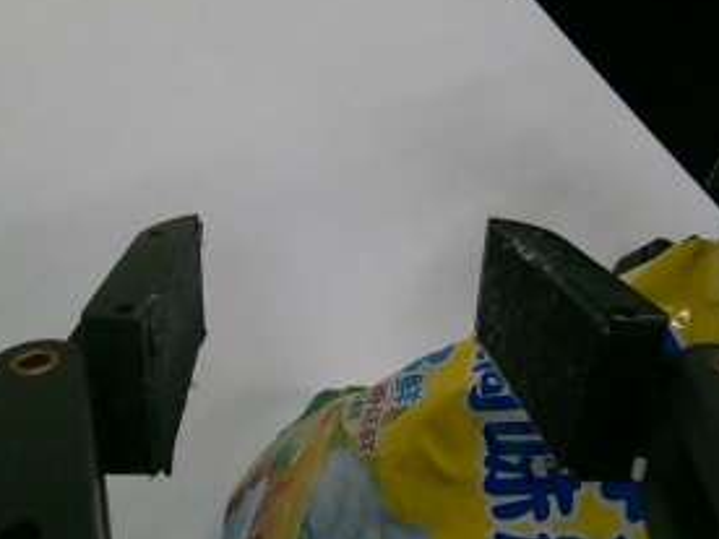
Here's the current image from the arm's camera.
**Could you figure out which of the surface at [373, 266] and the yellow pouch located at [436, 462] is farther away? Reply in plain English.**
Of the surface at [373, 266] and the yellow pouch located at [436, 462], the one farther from the camera is the surface at [373, 266].

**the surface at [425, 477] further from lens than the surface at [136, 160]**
no

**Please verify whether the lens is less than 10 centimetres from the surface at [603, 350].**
yes

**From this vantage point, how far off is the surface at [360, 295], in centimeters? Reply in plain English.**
The estimated depth of the surface at [360, 295] from the camera is 28.7 centimetres.

